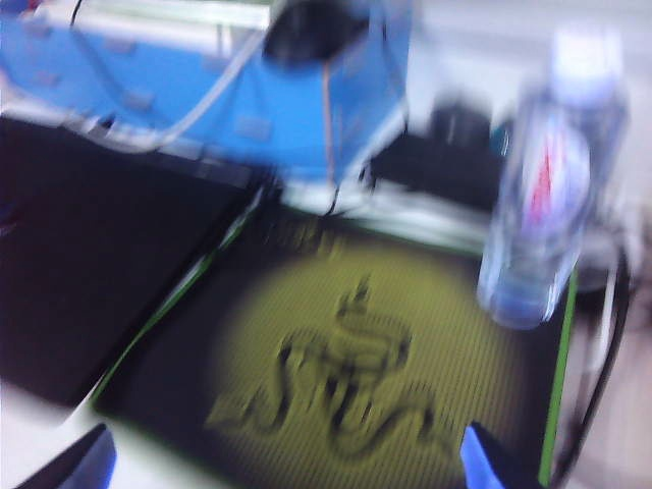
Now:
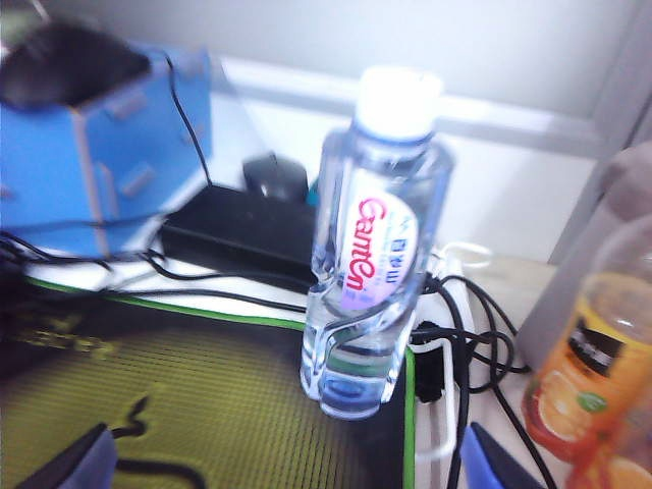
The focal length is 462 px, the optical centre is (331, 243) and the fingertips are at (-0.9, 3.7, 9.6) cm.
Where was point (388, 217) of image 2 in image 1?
[568, 169]
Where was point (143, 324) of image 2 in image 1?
[358, 241]
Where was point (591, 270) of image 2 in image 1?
out of view
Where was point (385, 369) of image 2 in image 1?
[547, 294]
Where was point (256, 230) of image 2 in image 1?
[447, 171]
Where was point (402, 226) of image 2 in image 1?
[579, 177]
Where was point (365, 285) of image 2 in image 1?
[541, 224]
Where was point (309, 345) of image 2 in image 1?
[486, 270]
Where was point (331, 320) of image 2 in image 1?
[508, 249]
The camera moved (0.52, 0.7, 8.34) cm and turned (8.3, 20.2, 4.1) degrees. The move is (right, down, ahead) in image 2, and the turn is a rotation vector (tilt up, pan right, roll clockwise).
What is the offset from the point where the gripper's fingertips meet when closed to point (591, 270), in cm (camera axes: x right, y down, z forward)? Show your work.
In image 1: out of view, so can't triangulate
Estimated depth ≈ 29.3 cm
Right of the camera ≈ 16.3 cm
Down from the camera ≈ 1.7 cm
From the fingertips = (right, down, depth) - fingertips = (16.3, 1.7, 29.3) - (-0.9, 3.7, 9.6) = (17.2, -2.0, 19.7) cm
If I closed now, would that point be between the fingertips? no
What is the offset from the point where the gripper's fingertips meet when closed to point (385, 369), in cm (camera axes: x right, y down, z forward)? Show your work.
In image 1: (547, 294)
Lens distortion: small
Without the rotation = (547, 294) rotated by (-8.3, -20.2, -4.1) degrees = (378, 347)
Shift in y = 347 - 369 = -22 px
Pixels from centre = 347 - 243 = 104 px
Depth = (focal length × move down - pixels from centre × move ahead) / shift = (462 × 0.7 - 104 × 8.34) / (-22) = (323.4 - 867.36) / (-22) = -543.96 / (-22) = 24.7 cm
Right of the camera = (x - centre x) × depth / focal length = (385 - 331) × 24.7 / 462 = 2.9 cm
Down from the camera = (y - centre y) × depth / focal length = (369 - 243) × 24.7 / 462 = 6.7 cm
From the fingertips = (right, down, depth) - fingertips = (2.9, 6.7, 24.7) - (-0.9, 3.7, 9.6) = (3.8, 3.0, 15.1) cm
If I closed now, would that point be between the fingertips? no
